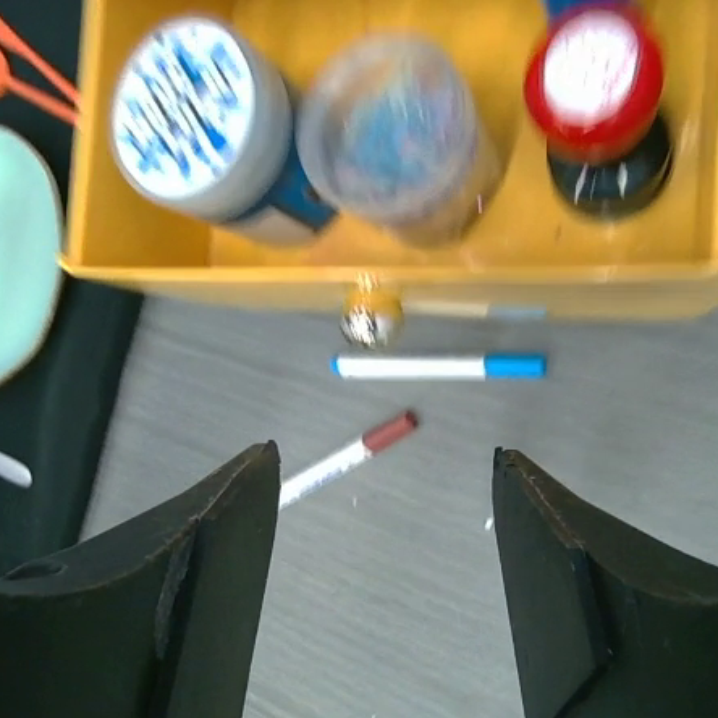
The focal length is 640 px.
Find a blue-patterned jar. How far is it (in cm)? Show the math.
Position in the image: (190, 105)
Edges: (125, 175), (293, 110)
Span in pixels = √((293 − 125)² + (175 − 110)²) = 180 px
Real span ≈ 6.3 cm
Depth = focal length × real span / span in pixels = 640 × 6.3 / 180 = 22.4 cm
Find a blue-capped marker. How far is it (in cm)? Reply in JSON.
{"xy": [440, 367], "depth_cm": 34.5}
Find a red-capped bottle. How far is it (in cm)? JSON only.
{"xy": [597, 81], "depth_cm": 15.8}
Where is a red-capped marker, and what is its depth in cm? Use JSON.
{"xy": [343, 458], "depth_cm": 36.6}
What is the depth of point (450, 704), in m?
0.347
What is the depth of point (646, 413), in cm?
31.2
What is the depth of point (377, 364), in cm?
35.9
